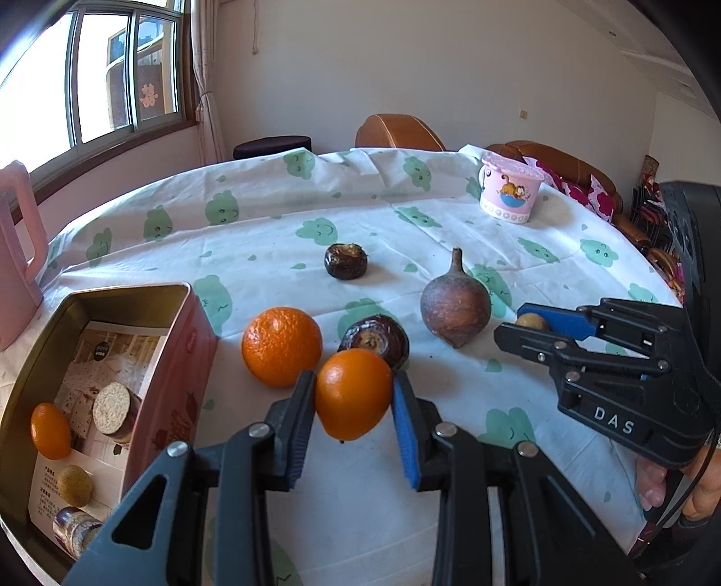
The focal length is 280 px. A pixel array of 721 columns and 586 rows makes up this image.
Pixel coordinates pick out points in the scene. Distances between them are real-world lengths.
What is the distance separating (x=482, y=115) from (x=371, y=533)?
2848mm

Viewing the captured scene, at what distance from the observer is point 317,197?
332 millimetres

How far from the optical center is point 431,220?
32.5 centimetres

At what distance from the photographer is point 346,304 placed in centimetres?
20.6

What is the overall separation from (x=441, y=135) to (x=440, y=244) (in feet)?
7.962

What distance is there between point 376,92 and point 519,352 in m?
2.463

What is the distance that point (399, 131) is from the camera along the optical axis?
3.713 ft

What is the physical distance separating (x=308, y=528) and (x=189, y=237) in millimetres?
312

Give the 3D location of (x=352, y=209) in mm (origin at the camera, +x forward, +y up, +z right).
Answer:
(338, 127, -1)

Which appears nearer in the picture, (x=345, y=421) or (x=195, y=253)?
(x=345, y=421)

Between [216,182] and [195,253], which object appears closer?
[195,253]

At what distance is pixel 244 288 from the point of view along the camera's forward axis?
0.212 m

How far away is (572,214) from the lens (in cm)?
32.4

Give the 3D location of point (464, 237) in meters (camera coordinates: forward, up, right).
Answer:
(0.295, 0.082, 0.130)

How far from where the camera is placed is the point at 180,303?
157mm

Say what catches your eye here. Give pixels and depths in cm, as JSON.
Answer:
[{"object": "pink tin", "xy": [180, 360], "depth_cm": 12.1}, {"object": "small orange", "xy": [353, 393], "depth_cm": 10.3}]

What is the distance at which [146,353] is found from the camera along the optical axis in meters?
0.158

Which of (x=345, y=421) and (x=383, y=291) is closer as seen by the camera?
(x=345, y=421)
